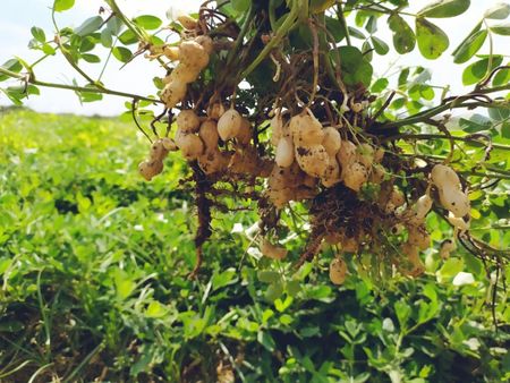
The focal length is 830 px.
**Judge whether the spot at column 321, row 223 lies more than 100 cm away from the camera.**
No

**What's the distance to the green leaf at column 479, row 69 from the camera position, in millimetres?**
536

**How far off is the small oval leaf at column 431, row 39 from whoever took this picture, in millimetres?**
518

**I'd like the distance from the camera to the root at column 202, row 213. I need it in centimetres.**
54

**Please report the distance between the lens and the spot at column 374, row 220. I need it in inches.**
20

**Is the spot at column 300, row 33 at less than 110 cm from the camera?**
Yes

